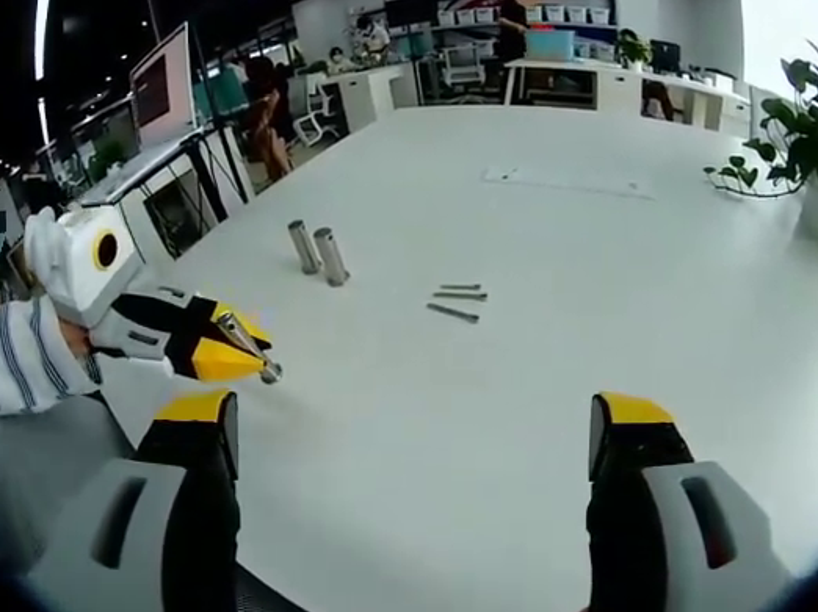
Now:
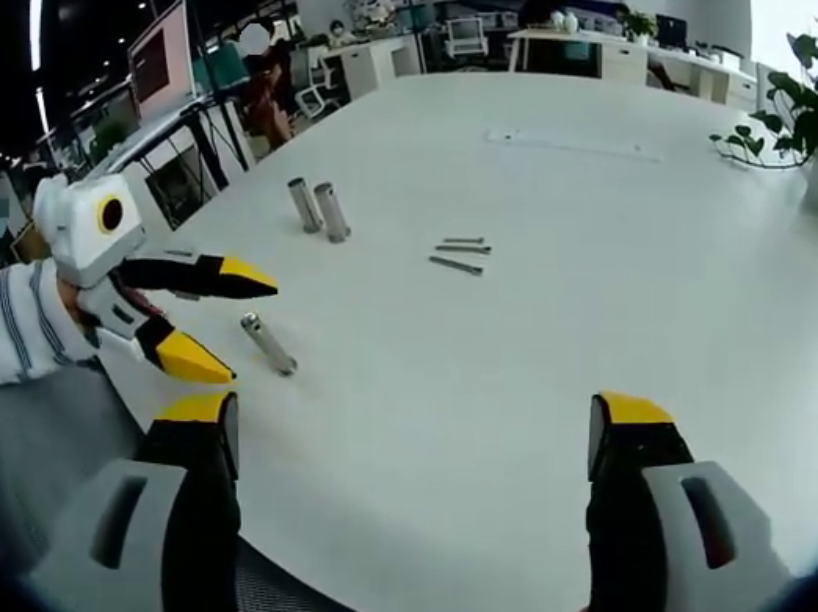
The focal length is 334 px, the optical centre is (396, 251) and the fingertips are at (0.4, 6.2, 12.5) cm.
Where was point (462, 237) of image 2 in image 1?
[459, 284]
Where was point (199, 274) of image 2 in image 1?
[191, 318]
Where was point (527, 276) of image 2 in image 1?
[522, 322]
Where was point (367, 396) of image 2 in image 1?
[365, 439]
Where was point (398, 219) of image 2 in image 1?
[396, 264]
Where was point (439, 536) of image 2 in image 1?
[436, 562]
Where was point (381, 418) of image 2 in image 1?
[379, 460]
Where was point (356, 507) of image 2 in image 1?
[355, 537]
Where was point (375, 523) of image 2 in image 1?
[373, 551]
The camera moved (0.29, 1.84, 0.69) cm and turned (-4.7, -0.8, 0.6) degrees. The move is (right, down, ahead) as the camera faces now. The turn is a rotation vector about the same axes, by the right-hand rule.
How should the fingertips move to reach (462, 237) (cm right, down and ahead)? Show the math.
In image 1: (459, 284)
Lens distortion: small
Without the rotation = (459, 284) rotated by (4.7, 0.8, -0.6) degrees = (464, 256)
Parallax in y = 256 - 237 = 19 px
Pixels from centre = 256 - 251 = 5 px
Depth = (focal length × move down - pixels from centre × move ahead) / parallax = (334 × 1.84 - 5 × 0.69) / 19 = (614.56 - 3.45) / 19 = 611.11 / 19 = 32.2 cm
Right of the camera = (x - centre x) × depth / focal length = (462 - 396) × 32.2 / 334 = 6.4 cm
Down from the camera = (y - centre y) × depth / focal length = (237 - 251) × 32.2 / 334 = -1.3 cm
Offset = (right, down, depth) - fingertips = (6.4, -1.3, 32.2) - (0.4, 6.2, 12.5) = (6.0, -7.5, 19.7) cm
Between the fingers? no
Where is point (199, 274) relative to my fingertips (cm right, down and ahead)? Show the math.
In image 1: (191, 318)
Lens distortion: too large to triangulate
Depth ≈ 20.0 cm
Right of the camera ≈ -13.5 cm
Down from the camera ≈ 1.6 cm
Offset = (right, down, depth) - fingertips = (-13.5, 1.6, 20.0) - (0.4, 6.2, 12.5) = (-13.9, -4.6, 7.5) cm
Between the fingers? no
